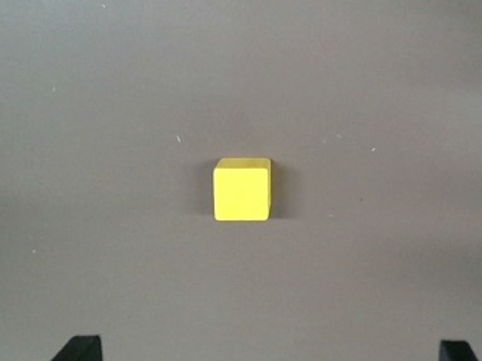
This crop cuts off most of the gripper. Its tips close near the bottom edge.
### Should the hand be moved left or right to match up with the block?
left

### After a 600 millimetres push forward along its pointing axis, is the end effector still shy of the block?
No

